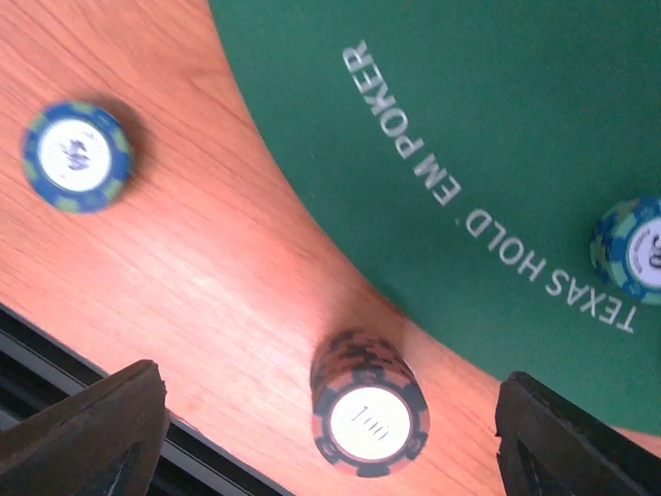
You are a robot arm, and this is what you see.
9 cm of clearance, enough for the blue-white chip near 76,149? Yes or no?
Yes.
